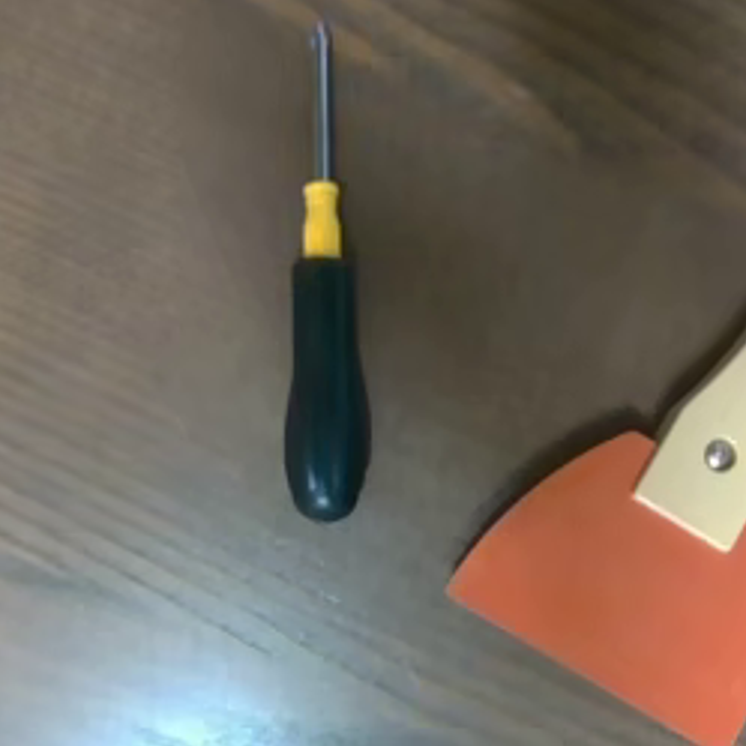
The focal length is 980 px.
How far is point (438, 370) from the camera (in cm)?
29.9
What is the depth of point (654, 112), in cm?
30.0
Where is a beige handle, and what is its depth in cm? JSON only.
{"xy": [720, 444], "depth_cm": 28.7}
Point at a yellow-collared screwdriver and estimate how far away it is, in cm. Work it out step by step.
Location: (328, 408)
Opposite edges: (326, 25), (326, 519)
Apparent size = 519 - 25 = 494 px
Real size: about 15.1 cm
Depth = focal length * real size / apparent size = 980 * 15.1 / 494 = 30.0 cm
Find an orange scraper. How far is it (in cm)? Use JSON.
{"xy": [621, 570], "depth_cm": 28.6}
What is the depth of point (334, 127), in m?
0.297
